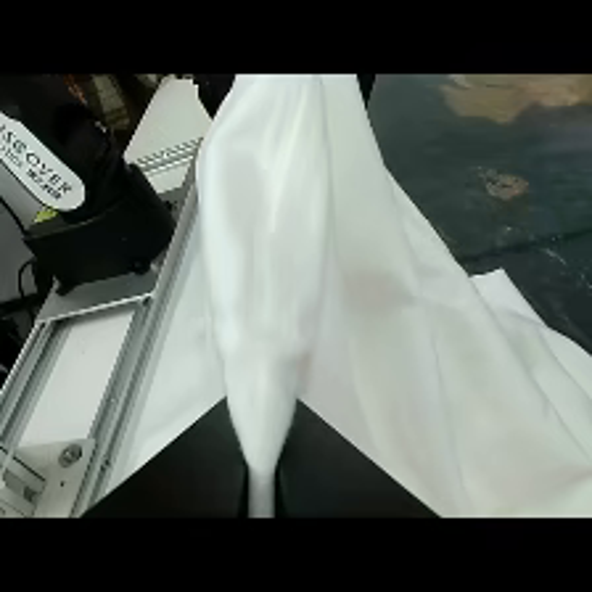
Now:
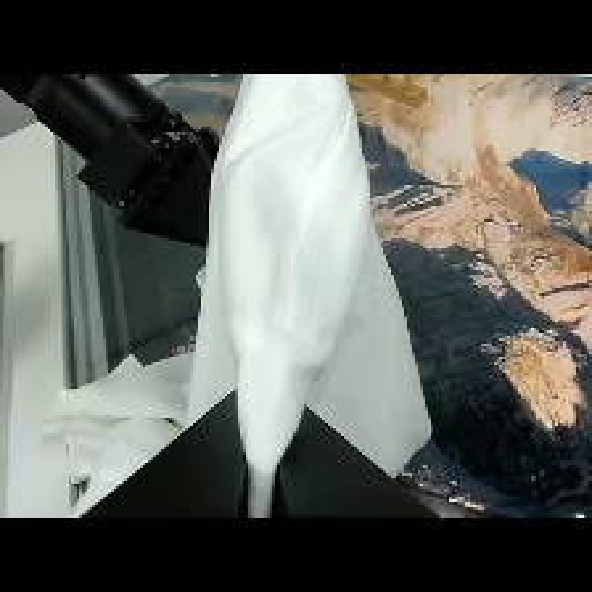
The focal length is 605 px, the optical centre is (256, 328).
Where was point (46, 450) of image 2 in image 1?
[195, 347]
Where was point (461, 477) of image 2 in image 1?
out of view
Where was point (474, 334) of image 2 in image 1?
out of view
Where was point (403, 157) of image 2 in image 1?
out of view
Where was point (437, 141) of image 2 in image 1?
out of view
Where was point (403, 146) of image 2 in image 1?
out of view
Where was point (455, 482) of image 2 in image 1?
out of view
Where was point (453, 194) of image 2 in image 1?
out of view
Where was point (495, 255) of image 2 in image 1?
out of view
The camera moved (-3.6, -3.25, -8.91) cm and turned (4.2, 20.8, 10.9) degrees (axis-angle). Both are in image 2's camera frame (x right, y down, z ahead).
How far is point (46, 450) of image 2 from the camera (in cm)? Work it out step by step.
Same point in image 1: (195, 347)
Lens distortion: small
Without the rotation = (195, 347) rotated by (-4.2, -20.8, -10.9) degrees = (-36, 432)
Disparity in x = -36 − 46 = -82 px
Pixels from centre = -36 − 256 = -292 px
Depth = (focal length × move right − pixels from centre × move ahead) / disparity = (605 × (-3.6) − (-292) × (-8.91)) / (-82) = (-2178 − 2601.72) / (-82) = -4779.72 / (-82) = 58.3 cm
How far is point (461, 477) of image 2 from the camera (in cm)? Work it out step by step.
Same point in image 1: out of view, so can't triangulate
Estimated depth ≈ 56.4 cm
